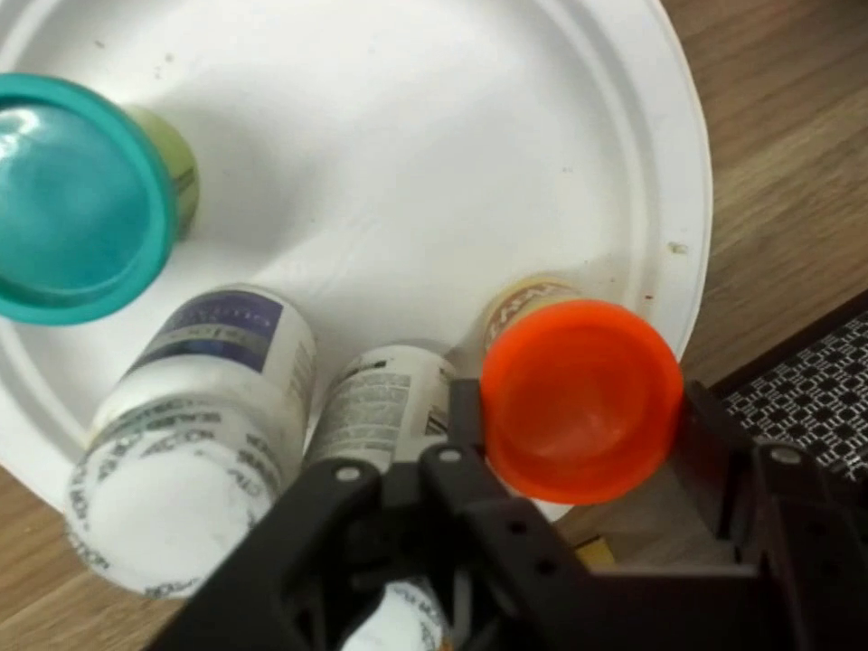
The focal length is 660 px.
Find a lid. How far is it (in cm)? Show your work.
Location: (580, 402)
Endpoints: (579, 506), (583, 297)
Size in the image = sqrt((583 - 579)^2 + (506 - 297)^2) = 209 px
True size ≈ 5.1 cm
Distance = focal length * true size / size in the image = 660 * 5.1 / 209 = 16.1 cm
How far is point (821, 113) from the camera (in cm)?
20.3
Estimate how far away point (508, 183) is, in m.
0.198
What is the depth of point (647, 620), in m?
0.083
